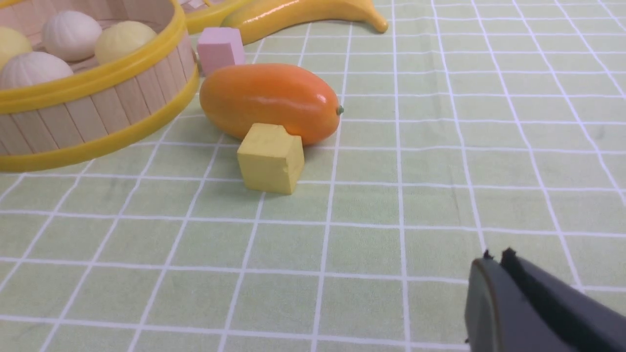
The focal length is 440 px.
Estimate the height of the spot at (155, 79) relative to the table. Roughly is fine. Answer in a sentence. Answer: It's 40 mm up.
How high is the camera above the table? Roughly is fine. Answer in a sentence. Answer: It's 223 mm up.
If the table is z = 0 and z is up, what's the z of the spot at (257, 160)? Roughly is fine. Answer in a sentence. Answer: It's 29 mm up.
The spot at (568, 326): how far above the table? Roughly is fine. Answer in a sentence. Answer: It's 149 mm up.
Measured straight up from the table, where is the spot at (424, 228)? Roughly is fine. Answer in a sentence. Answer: Its height is 0 mm.
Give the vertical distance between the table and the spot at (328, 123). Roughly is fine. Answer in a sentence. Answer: It's 29 mm up.
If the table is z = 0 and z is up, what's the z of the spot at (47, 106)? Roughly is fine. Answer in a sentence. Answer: It's 53 mm up.
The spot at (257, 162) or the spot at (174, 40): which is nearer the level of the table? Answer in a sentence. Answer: The spot at (257, 162) is lower.
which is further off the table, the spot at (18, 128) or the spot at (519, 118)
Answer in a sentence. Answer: It's the spot at (18, 128).
